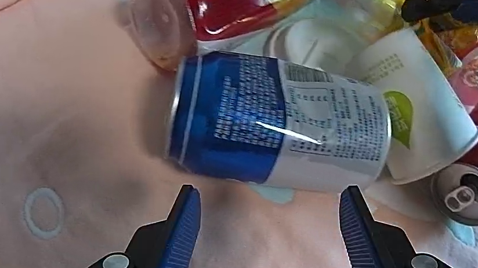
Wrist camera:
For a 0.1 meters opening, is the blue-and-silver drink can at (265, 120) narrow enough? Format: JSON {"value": true}
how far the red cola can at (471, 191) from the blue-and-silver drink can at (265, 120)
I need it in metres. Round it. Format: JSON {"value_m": 0.15}
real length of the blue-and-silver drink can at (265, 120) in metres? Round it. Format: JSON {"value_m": 0.11}
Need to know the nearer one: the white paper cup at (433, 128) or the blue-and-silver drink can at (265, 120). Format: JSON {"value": "blue-and-silver drink can"}
